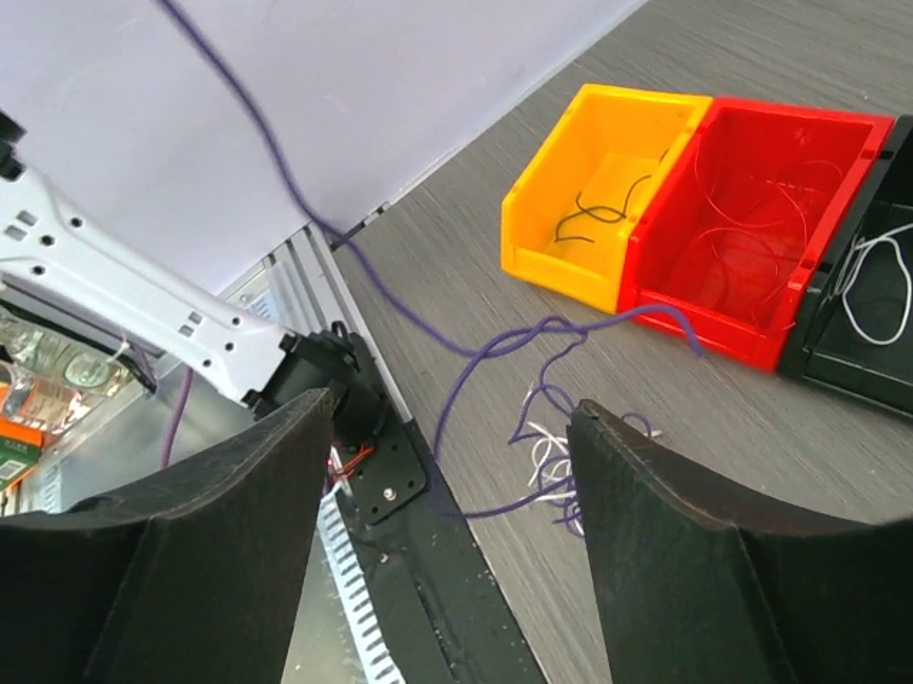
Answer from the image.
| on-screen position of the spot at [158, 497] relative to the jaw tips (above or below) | below |
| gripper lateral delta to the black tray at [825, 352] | 23.3 centimeters to the right |
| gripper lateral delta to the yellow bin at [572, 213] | 11.0 centimeters to the right |
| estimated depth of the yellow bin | 53.4 centimeters |
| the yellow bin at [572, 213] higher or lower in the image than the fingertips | higher |
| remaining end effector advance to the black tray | 13.7 centimeters |
